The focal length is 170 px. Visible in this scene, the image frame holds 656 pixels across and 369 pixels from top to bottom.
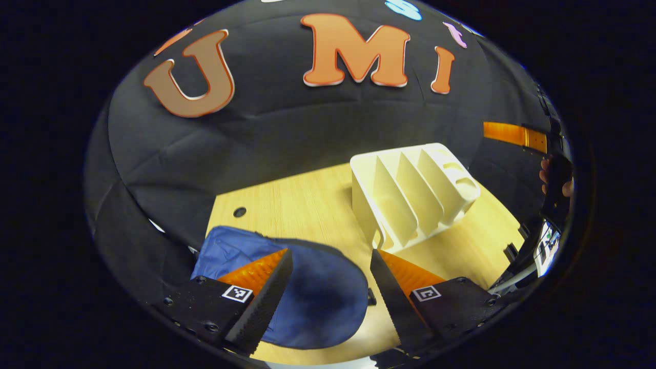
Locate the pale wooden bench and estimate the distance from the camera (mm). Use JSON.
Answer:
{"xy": [302, 205], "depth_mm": 583}

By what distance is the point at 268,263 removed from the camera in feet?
0.387

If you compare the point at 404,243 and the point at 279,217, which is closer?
the point at 404,243

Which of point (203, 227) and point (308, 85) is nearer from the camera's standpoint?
point (308, 85)

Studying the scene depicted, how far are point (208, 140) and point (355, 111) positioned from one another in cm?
54.9

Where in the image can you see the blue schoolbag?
(317, 302)

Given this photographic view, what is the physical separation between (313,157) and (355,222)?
0.346 m

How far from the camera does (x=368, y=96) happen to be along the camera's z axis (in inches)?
19.25

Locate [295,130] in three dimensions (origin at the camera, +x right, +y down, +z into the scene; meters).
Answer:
(-0.111, -0.227, 0.544)

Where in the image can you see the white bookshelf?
(410, 197)

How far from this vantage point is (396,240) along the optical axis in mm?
418

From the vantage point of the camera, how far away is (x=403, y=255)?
14.87 inches

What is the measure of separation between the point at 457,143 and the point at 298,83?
103.9cm

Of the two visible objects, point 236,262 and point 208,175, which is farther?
point 208,175

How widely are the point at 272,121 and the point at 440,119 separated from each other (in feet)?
2.606

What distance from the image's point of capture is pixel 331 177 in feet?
2.273

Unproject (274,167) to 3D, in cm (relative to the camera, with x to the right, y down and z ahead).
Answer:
(-21.7, -9.1, 65.0)

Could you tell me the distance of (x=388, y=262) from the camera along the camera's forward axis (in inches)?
4.54

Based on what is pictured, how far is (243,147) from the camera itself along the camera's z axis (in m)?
0.531

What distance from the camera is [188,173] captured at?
49.8 cm
